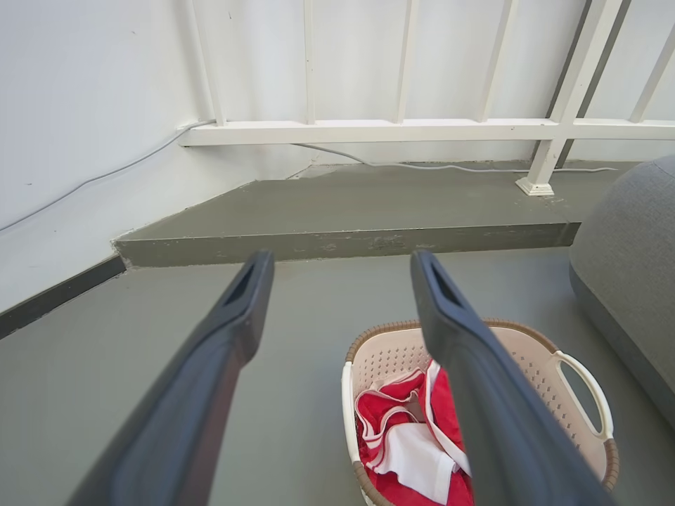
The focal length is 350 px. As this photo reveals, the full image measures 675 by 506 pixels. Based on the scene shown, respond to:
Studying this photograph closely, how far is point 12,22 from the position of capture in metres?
0.44

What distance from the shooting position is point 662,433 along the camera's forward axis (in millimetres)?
500

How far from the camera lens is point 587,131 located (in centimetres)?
80.3

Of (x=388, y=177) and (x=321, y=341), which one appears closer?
(x=321, y=341)

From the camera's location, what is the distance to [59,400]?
52.9 centimetres

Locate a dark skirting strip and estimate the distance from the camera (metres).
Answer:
(2,326), 0.602 metres

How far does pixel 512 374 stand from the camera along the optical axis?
0.217ft

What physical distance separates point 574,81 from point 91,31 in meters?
0.94

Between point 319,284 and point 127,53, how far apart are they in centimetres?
55.6

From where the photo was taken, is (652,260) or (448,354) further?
(652,260)

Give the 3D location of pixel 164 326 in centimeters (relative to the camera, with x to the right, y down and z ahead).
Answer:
(-32.9, 13.9, 64.2)

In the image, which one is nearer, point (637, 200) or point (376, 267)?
point (637, 200)

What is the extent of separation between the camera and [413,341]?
1.646ft

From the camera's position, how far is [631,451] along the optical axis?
48.6 centimetres

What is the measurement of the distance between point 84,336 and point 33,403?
5.15 inches

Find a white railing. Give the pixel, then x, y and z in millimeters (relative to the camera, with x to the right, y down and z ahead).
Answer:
[409,131], at (159, -272, 755)

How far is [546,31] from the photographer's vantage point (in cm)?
84.3

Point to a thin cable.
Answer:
[49,204]

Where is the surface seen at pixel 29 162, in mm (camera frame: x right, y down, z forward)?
(-507, -148, 528)

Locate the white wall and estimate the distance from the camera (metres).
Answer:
(22,106), 0.489 metres

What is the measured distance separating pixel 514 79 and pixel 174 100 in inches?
34.15
